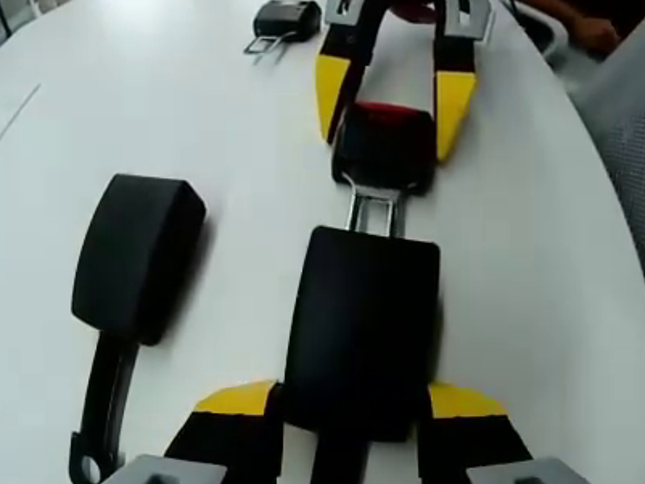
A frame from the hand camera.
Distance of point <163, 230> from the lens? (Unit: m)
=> 0.129 m
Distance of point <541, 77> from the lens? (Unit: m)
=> 0.213 m
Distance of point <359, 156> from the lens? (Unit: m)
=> 0.153 m
